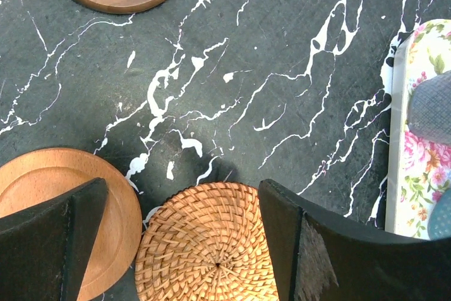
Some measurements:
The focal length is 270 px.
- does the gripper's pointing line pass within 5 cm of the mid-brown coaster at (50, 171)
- No
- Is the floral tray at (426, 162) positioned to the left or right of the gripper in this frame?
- From what I can see, right.
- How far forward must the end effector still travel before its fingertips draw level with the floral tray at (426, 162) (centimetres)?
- 4.0 cm forward.
